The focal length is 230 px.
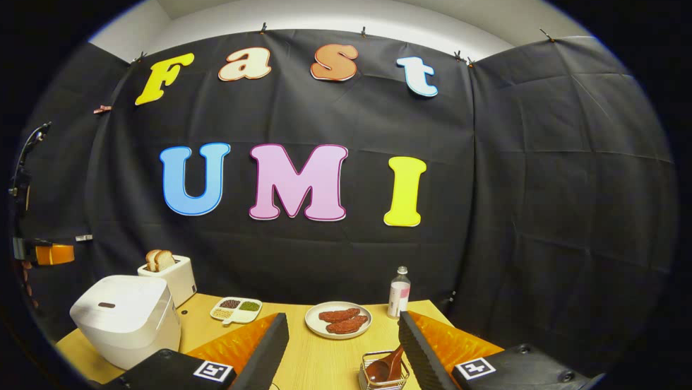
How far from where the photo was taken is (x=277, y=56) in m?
0.790

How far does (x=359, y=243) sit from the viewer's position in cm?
85.0

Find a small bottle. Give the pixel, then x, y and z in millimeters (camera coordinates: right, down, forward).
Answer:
[397, 292], at (158, 330, 608)

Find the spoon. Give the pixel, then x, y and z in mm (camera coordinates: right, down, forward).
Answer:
[385, 367], at (75, 351, 292)

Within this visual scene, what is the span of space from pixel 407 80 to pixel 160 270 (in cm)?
134.2

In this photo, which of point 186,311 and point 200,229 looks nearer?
point 186,311

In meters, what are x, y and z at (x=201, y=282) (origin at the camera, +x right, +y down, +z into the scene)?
(-0.603, 0.394, 0.731)

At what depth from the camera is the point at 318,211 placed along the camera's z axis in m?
0.825

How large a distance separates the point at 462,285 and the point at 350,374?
2.555 ft

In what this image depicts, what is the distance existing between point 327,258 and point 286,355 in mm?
461

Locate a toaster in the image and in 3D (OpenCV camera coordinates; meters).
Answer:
[169,273], at (-0.560, 0.261, 0.507)

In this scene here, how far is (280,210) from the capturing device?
803 mm

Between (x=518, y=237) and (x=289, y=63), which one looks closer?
(x=518, y=237)

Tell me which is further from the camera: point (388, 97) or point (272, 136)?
point (388, 97)

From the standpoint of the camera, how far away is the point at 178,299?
1.714ft

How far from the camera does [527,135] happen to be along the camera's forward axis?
27.23 inches

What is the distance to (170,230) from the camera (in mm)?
709

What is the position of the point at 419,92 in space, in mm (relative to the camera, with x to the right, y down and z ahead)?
(352, -576, 959)

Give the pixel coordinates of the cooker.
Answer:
(126, 316)

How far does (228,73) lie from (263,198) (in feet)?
2.137

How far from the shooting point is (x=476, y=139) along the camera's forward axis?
989mm
